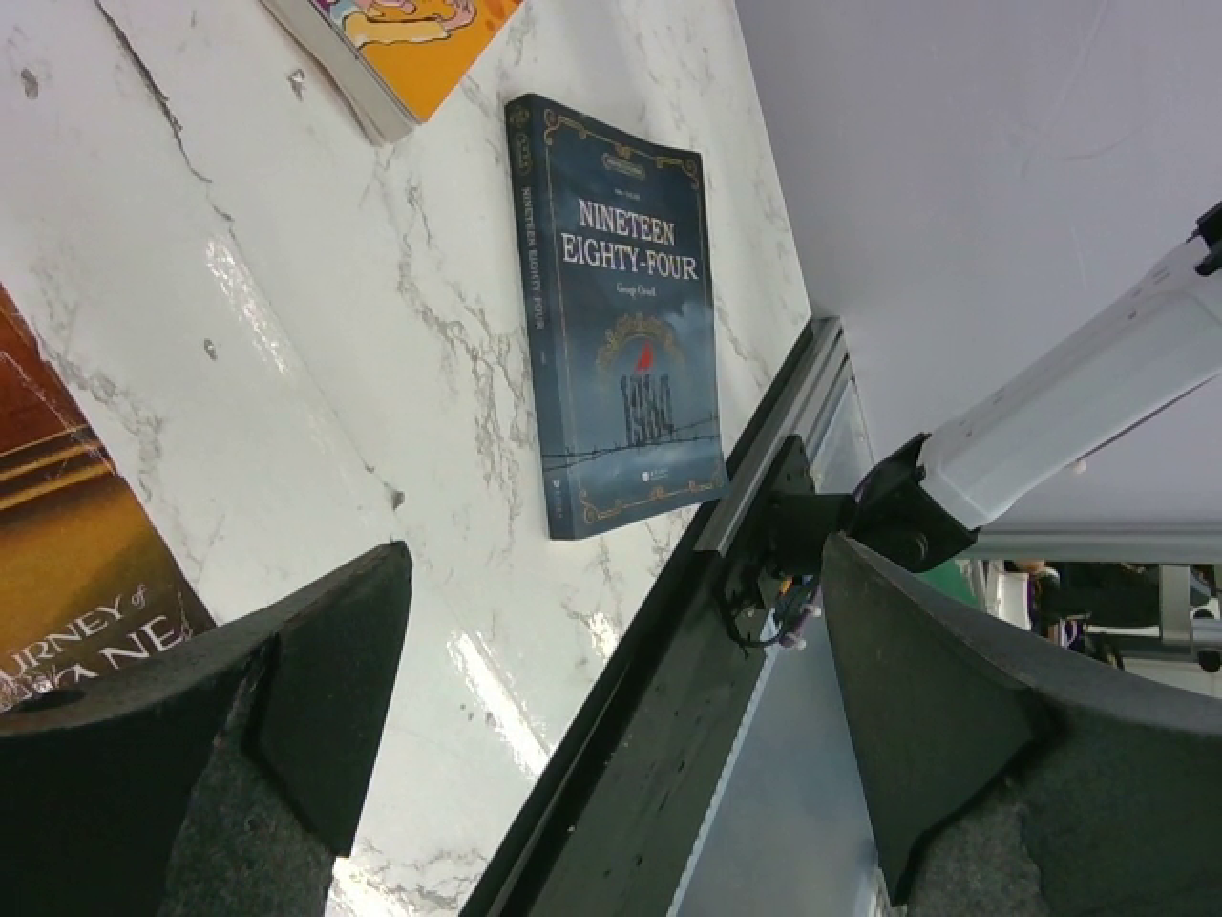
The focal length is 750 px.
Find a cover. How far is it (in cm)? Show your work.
Position in the image: (613, 234)
Edge pixels: (603, 125), (641, 519)
Span in the image = √((641 − 603)² + (519 − 125)²) = 396 px
Physical span ≈ 20.7 cm
Distance = focal length × physical span ÷ span in the image = 750 × 20.7 ÷ 396 = 39.2 cm
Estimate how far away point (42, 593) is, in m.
0.168
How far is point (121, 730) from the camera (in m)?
0.064
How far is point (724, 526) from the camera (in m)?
0.526
